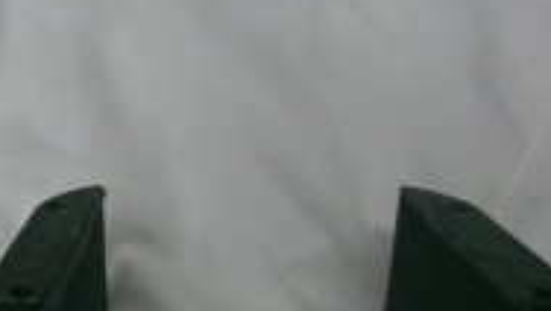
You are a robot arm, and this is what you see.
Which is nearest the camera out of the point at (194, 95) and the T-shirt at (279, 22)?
the point at (194, 95)
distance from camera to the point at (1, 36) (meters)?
approx. 0.136 m
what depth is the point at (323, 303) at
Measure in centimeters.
approx. 9.7 cm
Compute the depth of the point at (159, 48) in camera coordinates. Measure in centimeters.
approx. 13.2 cm
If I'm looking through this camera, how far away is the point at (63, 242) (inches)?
approx. 3.1 in
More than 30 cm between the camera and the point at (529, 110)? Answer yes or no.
no
